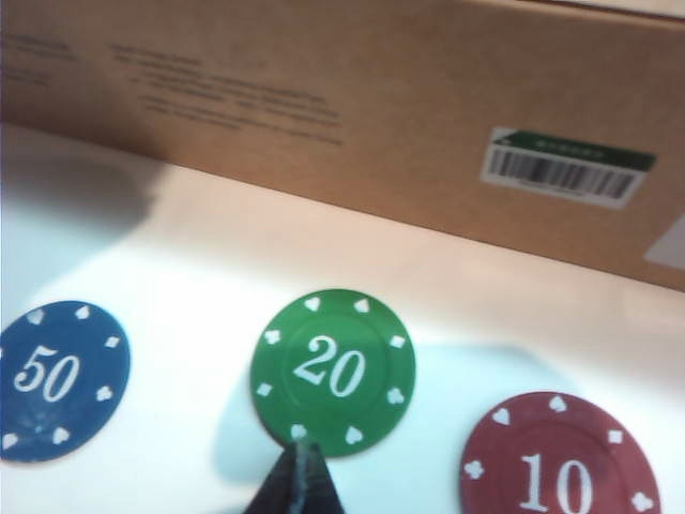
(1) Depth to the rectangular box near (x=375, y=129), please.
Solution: around 101 mm
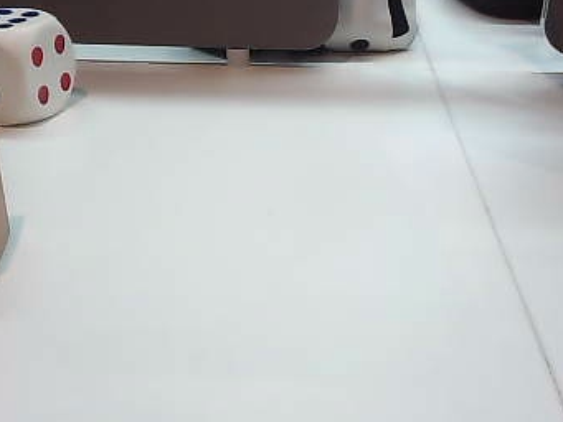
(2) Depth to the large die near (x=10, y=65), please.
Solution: around 586 mm
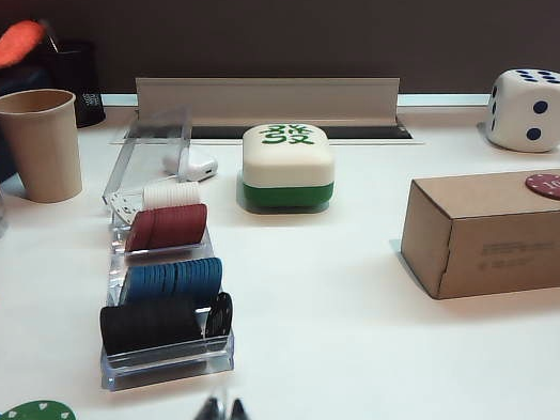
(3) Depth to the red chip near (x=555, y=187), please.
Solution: around 357 mm
